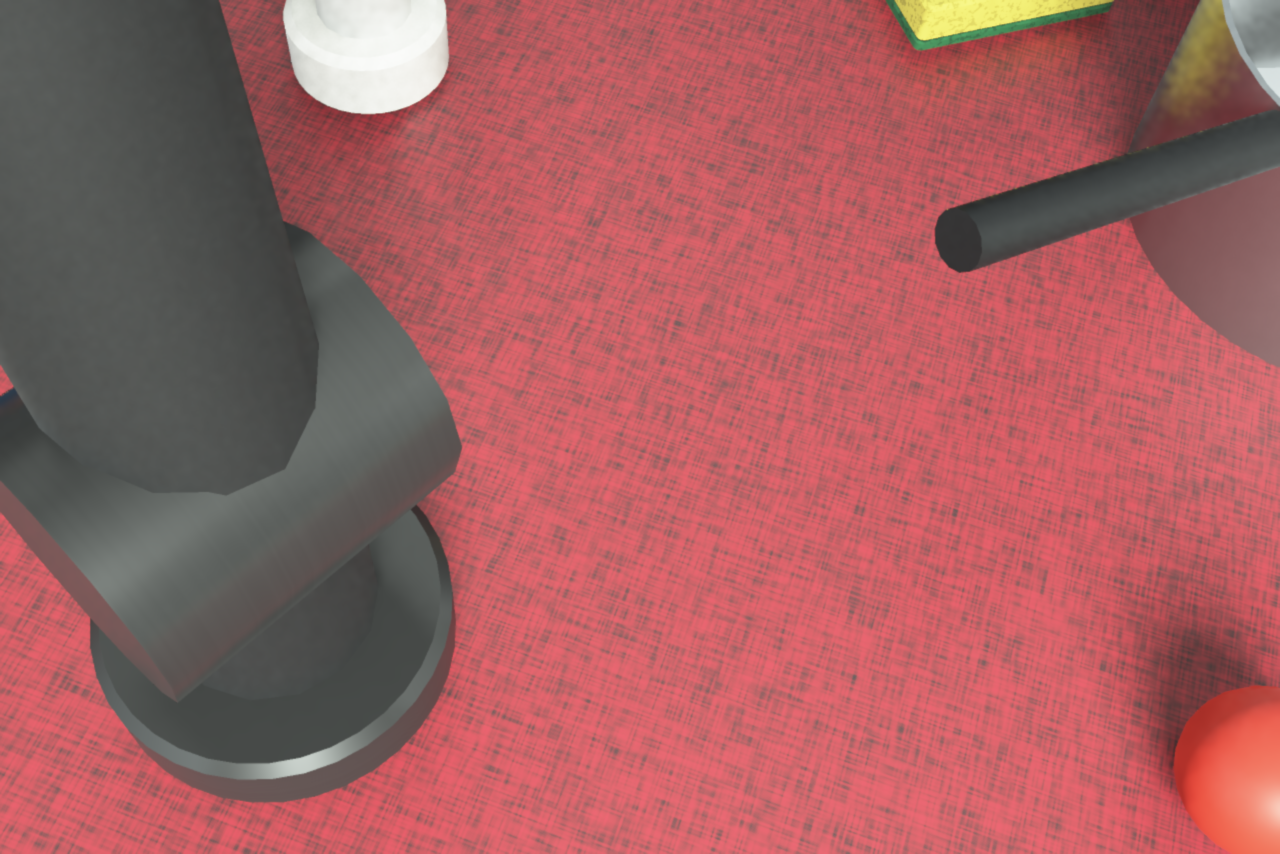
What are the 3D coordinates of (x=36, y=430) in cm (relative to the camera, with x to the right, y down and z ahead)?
(-14.9, 0.1, 34.5)

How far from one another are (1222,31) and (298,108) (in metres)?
0.402

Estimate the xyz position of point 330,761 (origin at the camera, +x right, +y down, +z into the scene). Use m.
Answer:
(-0.102, 0.110, 0.460)

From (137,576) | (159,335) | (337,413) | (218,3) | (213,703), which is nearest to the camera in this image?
(218,3)

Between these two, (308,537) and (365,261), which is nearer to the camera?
(308,537)

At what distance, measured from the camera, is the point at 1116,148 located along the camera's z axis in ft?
2.198

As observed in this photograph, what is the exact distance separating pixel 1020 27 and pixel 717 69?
159 mm

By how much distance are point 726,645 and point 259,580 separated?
0.211 m

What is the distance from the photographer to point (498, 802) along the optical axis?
488 mm

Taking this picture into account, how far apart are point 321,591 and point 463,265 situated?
0.223 metres

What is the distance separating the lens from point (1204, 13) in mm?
579

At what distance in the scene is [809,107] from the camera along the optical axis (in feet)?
2.198

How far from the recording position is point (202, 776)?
460 millimetres

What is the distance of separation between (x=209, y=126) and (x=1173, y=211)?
0.462 m

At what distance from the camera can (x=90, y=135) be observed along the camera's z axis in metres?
0.252

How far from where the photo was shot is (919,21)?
68.2 cm

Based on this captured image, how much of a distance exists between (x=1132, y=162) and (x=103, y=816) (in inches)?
16.60

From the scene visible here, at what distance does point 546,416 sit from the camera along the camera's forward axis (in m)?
0.571

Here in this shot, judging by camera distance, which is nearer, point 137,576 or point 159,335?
point 159,335

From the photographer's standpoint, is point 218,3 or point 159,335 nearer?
point 218,3

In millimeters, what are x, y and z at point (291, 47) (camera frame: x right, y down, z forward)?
(-159, -173, 634)

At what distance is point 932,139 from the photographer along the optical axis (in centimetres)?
66.5

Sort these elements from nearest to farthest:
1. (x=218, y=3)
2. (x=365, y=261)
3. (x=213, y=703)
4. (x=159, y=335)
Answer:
(x=218, y=3) → (x=159, y=335) → (x=213, y=703) → (x=365, y=261)
